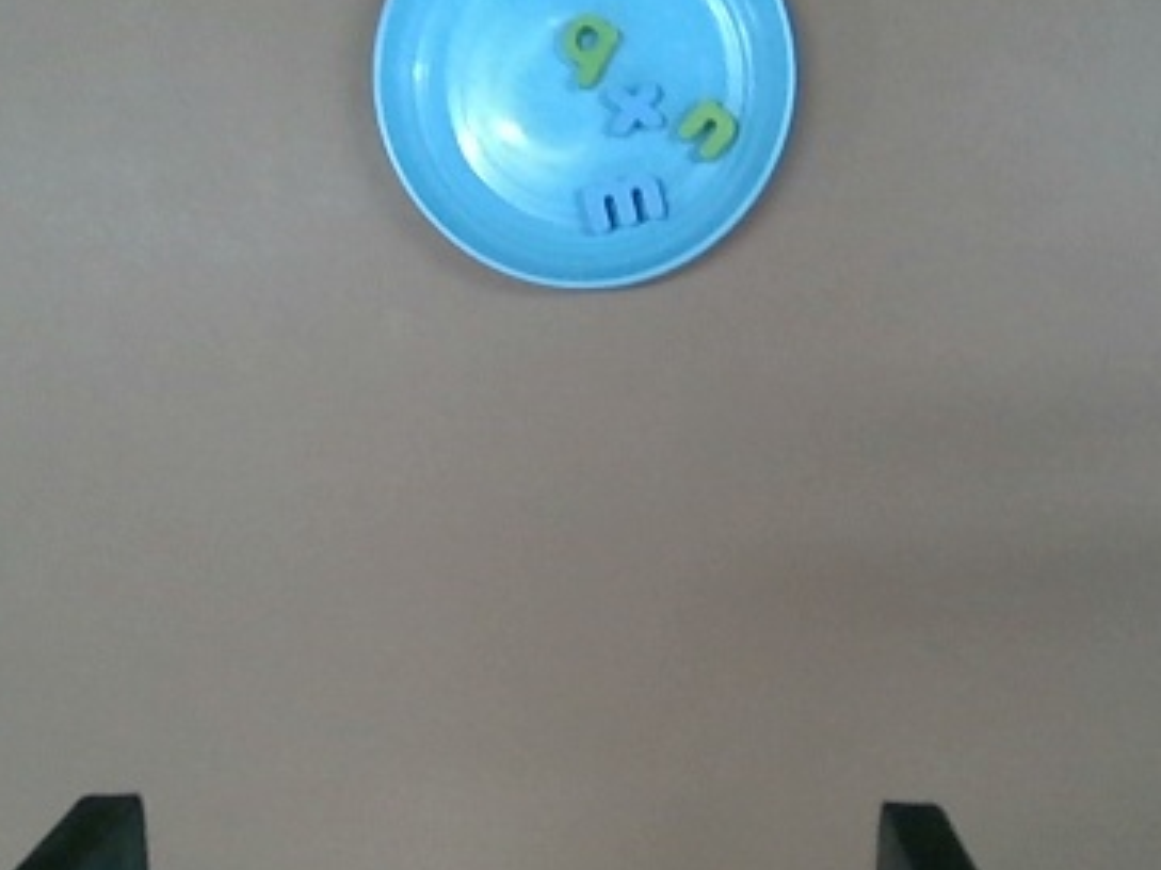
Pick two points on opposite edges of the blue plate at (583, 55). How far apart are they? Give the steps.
True span ≈ 20.0 cm
Opposite edges: (375, 73), (794, 73)
Span in pixels = 794 - 375 = 419 px
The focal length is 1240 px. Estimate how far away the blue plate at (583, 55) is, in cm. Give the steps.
Distance = focal length * true span / span in pixels = 1240 * 20.0 / 419 = 59.2 cm
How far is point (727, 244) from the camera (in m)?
0.619
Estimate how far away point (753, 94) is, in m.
0.598
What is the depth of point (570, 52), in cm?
60.3
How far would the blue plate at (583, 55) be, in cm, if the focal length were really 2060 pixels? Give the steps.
Distance = focal length * true span / span in pixels = 2060 * 20.0 / 419 = 98.3 cm
